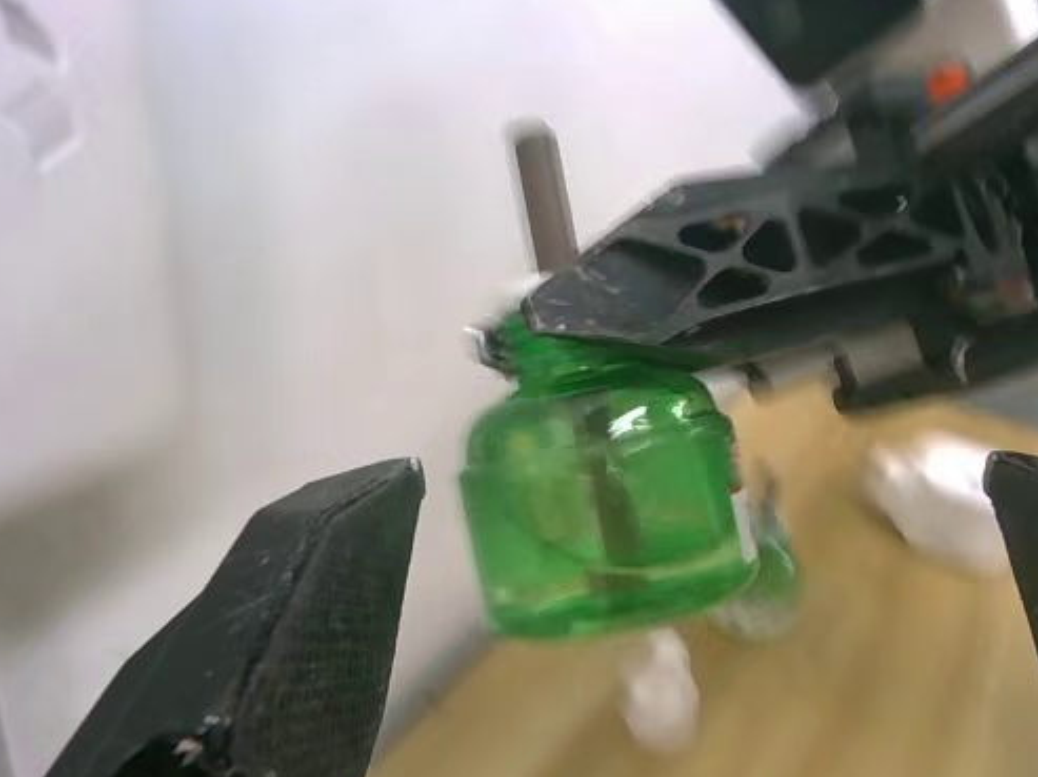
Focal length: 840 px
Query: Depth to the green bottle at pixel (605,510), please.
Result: 11.3cm.
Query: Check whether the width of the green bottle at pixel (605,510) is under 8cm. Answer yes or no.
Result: Yes.
